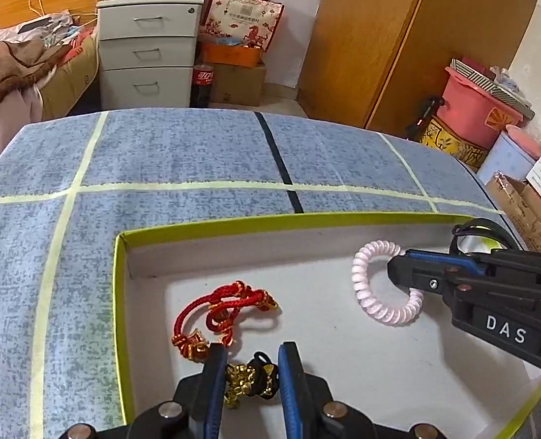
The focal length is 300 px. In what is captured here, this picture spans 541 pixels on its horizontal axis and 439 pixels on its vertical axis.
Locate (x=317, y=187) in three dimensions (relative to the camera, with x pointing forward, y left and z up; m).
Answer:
(0.236, -0.037, 0.026)

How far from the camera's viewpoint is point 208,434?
2.37 inches

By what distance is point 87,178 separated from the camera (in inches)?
7.42

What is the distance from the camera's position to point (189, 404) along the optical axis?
71 millimetres

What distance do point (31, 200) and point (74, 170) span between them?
41 mm

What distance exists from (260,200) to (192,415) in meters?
0.158

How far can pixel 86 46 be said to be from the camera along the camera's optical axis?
85.4 cm

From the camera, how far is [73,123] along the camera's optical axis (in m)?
0.237

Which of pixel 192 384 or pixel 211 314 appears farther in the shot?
pixel 211 314

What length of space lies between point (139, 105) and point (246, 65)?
55.5 centimetres

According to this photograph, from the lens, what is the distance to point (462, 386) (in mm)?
138

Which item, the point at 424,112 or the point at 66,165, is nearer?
the point at 66,165

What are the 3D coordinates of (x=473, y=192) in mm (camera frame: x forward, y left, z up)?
(335, -268, 47)

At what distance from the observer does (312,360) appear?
13.3 centimetres

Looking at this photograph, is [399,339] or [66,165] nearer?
[399,339]

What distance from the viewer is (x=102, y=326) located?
0.119 m

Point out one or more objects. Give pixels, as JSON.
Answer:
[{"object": "red cord bracelet", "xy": [222, 312]}, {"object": "wooden wardrobe", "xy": [428, 25]}, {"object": "pink spiral band", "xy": [374, 307]}]

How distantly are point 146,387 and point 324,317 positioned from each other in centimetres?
9.6
